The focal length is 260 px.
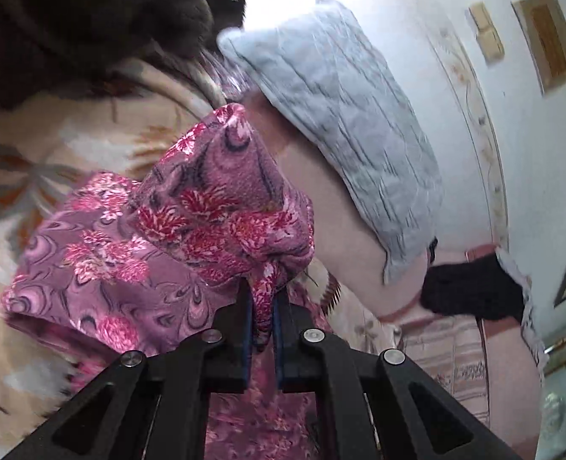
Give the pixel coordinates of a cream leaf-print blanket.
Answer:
(19, 159)

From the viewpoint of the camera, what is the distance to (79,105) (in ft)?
0.637

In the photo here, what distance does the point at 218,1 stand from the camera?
0.292 meters

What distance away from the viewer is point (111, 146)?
22.1cm

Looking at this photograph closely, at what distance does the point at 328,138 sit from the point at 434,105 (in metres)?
0.421

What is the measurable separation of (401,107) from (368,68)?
121 mm

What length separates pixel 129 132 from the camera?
24.3 centimetres

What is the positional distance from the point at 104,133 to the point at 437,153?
75.3cm

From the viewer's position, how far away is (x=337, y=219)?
501 mm

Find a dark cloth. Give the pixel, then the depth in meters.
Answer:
(469, 288), 0.692 meters

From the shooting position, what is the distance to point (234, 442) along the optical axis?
0.214 m

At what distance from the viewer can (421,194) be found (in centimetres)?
42.6

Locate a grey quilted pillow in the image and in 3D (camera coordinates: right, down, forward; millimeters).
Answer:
[338,122], at (78, -147, 332)

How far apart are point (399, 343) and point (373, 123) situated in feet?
2.481

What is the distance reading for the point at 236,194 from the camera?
0.343ft

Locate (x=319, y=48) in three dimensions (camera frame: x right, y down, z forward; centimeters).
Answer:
(5.2, -23.6, 27.9)

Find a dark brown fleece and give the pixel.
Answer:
(62, 12)

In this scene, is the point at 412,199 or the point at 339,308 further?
the point at 339,308

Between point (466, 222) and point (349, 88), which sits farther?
point (466, 222)

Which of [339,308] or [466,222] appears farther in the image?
[466,222]

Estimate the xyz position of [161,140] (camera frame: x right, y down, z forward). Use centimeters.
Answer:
(-14.7, -10.9, 28.0)
